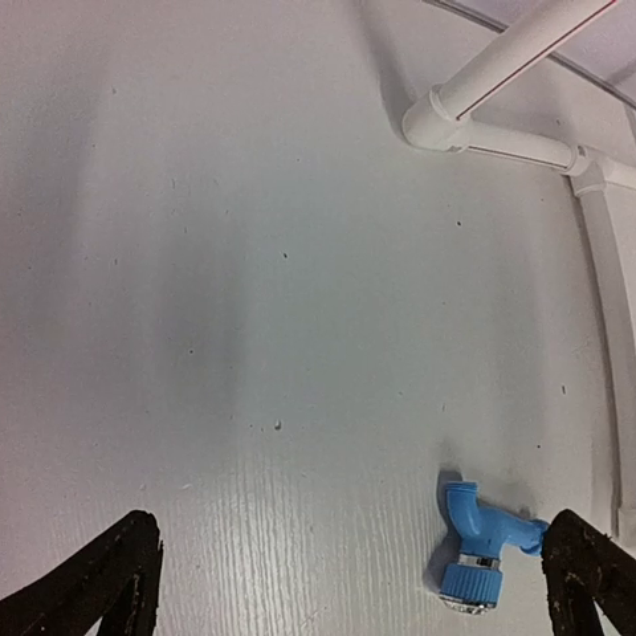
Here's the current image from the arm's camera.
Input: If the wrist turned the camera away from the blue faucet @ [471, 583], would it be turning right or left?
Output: Left
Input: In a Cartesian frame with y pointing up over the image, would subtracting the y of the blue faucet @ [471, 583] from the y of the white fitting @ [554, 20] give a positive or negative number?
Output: Positive
